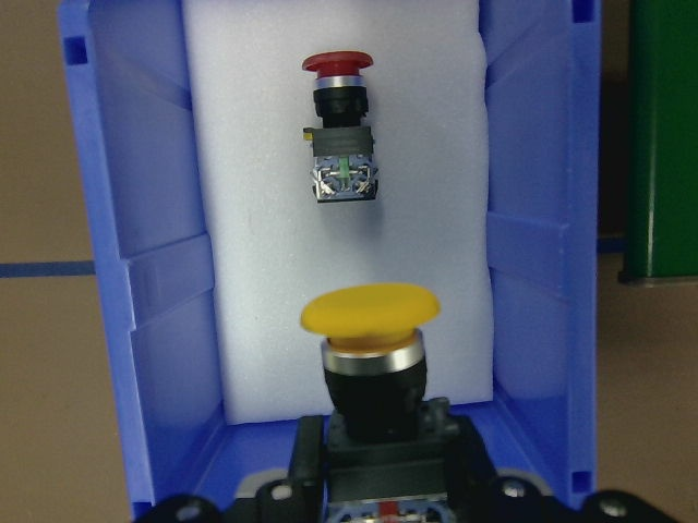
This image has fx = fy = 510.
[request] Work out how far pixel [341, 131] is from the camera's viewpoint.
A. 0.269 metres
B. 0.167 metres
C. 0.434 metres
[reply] A
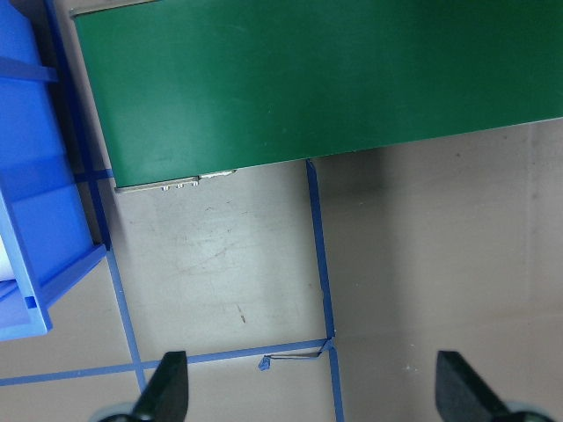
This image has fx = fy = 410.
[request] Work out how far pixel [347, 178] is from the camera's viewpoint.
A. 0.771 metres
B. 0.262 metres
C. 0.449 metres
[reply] C
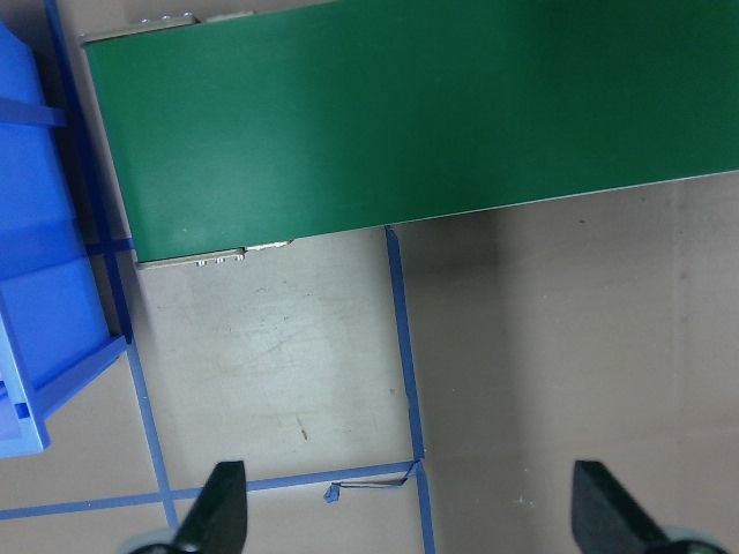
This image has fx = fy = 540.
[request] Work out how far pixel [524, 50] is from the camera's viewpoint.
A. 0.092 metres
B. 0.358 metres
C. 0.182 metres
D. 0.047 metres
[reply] B
